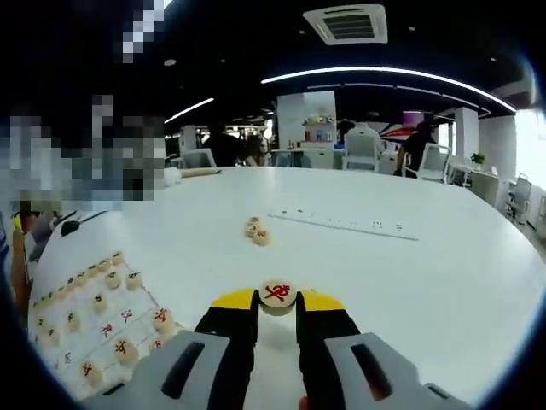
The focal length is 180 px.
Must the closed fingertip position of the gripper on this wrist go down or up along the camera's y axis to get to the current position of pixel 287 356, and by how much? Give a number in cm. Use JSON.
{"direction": "down", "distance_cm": 6.2}

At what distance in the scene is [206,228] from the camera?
0.32m

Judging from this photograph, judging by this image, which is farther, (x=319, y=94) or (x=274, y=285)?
(x=319, y=94)

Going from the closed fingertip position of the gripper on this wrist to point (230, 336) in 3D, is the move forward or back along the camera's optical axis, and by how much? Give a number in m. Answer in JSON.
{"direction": "back", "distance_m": 0.071}

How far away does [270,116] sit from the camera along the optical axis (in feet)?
15.85

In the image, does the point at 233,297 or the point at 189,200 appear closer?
the point at 233,297

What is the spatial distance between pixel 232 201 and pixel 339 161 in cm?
277.1

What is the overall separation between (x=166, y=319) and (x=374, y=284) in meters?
0.22

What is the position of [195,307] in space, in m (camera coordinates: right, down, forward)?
(-0.083, 0.105, 0.151)

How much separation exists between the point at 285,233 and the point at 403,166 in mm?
2144

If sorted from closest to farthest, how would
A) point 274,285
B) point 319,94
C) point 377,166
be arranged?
1. point 274,285
2. point 377,166
3. point 319,94

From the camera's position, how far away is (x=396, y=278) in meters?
0.17

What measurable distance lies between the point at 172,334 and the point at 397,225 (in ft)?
1.22

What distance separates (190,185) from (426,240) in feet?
2.63

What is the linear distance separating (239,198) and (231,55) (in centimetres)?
329.4

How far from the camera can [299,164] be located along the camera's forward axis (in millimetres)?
3757

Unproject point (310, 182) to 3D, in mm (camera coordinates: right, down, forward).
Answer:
(118, -83, 606)

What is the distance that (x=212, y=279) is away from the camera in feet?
0.64

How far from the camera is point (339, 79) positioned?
371.0 cm

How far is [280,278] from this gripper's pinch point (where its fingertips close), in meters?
0.07

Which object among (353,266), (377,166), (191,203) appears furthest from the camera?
(377,166)

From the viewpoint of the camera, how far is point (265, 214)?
37.3 cm

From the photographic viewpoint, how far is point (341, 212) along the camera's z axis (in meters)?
0.36

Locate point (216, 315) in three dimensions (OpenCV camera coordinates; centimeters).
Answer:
(-2.9, 5.2, 7.1)

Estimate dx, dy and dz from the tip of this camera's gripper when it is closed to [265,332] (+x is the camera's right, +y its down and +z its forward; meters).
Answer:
(-0.021, 0.054, 0.000)

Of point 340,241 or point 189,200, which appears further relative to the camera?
point 189,200

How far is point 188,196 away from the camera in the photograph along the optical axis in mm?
551
